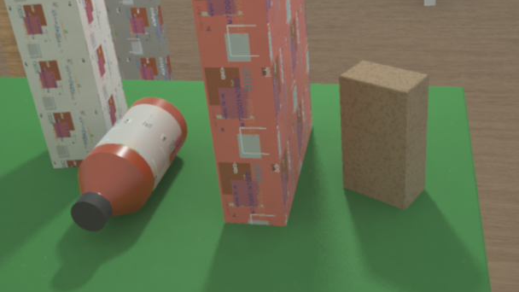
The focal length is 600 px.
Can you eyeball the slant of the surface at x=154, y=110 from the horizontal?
approx. 21°

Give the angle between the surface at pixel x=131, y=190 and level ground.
approx. 83°

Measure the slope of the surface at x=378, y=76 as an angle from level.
approx. 0°

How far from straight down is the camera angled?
approx. 59°

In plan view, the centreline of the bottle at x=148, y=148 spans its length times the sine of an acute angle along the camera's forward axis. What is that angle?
approx. 77°

